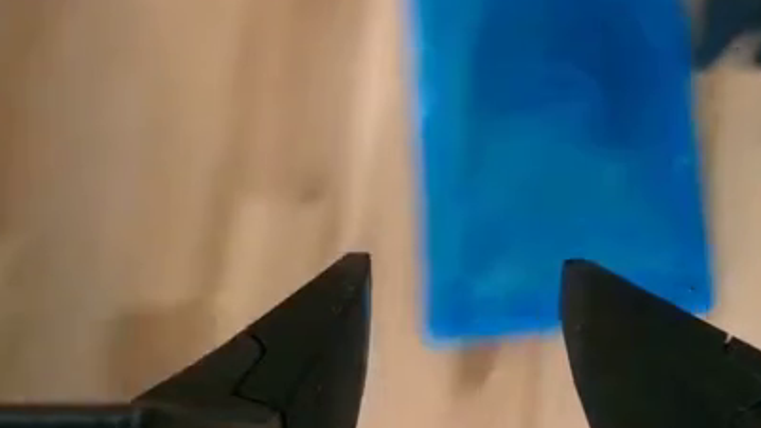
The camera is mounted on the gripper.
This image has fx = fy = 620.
How far in the gripper's pointing direction does the case at <555, 141> lie beyond the fingertips?
19.1 cm.
Can you confirm the jaws are lined up with the case at <555, 141> to within 4 cm?
Nope.
